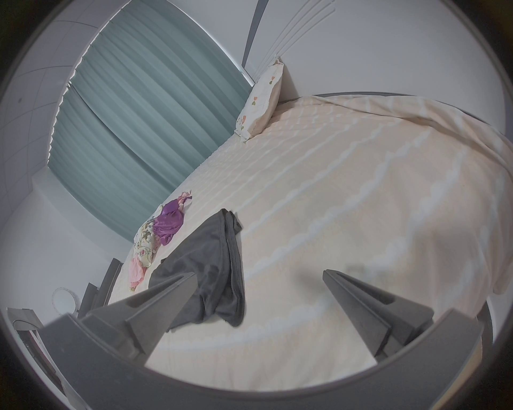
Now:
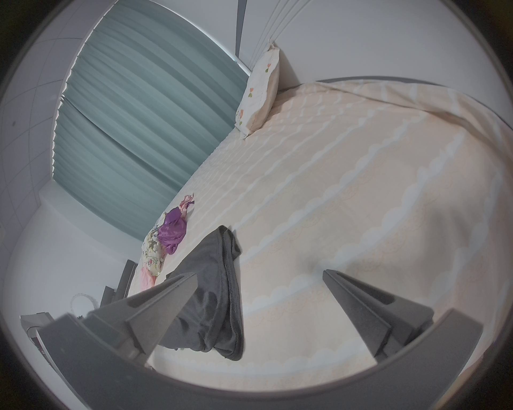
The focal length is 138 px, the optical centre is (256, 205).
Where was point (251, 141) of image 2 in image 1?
[251, 144]
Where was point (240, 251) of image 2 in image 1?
[241, 227]
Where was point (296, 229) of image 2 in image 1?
[293, 202]
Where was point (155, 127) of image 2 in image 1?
[156, 126]
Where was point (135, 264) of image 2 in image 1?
[121, 263]
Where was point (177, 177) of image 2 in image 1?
[173, 179]
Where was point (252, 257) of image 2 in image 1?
[253, 230]
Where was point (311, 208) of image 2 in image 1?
[305, 186]
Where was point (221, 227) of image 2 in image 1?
[223, 209]
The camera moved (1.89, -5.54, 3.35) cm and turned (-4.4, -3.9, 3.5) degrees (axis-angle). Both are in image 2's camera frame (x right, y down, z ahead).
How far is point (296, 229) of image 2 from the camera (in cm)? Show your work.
Match in image 1: (293, 202)
Lens distortion: small
With the camera's turn undone = (293, 202) rotated by (4.4, 3.9, -3.5) degrees = (303, 189)
Shift in y = 189 − 229 = -40 px
Pixels from centre = 189 − 205 = -16 px
Depth = (focal length × move down − pixels from centre × move ahead) / shift = (138 × (-5.54) − (-16) × 3.35) / (-40) = (-764.52 − (-53.6)) / (-40) = -710.92 / (-40) = 17.8 cm
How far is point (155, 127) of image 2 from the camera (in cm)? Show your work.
Match in image 1: (156, 126)
Lens distortion: too large to triangulate
Depth by eye ≈ 120.2 cm
